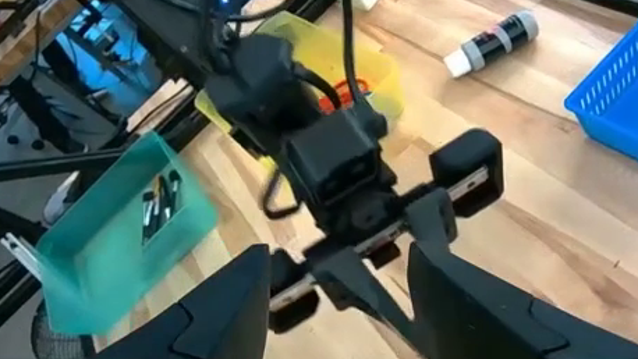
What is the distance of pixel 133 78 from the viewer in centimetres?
259.6

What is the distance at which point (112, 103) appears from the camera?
241.1cm

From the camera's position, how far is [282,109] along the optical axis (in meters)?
0.29

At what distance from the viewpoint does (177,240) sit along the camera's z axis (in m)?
0.58

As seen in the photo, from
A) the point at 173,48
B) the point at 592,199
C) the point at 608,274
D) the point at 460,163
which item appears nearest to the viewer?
the point at 460,163

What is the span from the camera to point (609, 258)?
14.73 inches

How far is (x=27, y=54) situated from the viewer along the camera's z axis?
4.807 ft

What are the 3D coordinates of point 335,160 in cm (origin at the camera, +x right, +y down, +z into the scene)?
(0.9, -1.0, 25.8)

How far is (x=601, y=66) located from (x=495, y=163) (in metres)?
0.19

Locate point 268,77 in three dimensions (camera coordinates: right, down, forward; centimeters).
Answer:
(-3.2, -6.3, 28.3)

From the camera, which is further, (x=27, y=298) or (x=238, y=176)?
(x=27, y=298)

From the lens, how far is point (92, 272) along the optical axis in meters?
0.67

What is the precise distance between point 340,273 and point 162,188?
1.587ft

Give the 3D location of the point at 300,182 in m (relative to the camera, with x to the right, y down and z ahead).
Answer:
(-0.012, 0.002, 0.288)

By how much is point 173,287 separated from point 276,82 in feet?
1.31

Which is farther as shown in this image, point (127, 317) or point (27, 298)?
point (27, 298)

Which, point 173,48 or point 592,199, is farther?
point 592,199

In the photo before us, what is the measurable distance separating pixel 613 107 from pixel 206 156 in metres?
0.52

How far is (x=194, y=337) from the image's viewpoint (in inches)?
2.45

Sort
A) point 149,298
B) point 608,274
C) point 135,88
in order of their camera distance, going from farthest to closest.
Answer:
point 135,88 > point 149,298 > point 608,274

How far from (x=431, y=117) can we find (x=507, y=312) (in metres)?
0.47

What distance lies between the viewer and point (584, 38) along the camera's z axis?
1.588 feet

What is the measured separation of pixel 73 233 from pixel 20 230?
0.07 m
